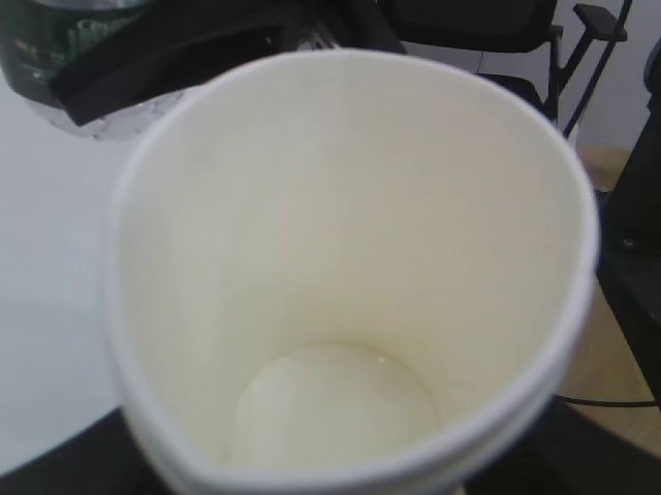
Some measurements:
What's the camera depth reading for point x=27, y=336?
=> I'd estimate 32.4 cm.
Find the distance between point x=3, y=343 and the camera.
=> 31.9 cm from the camera.
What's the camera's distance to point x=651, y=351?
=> It's about 36.4 cm away.
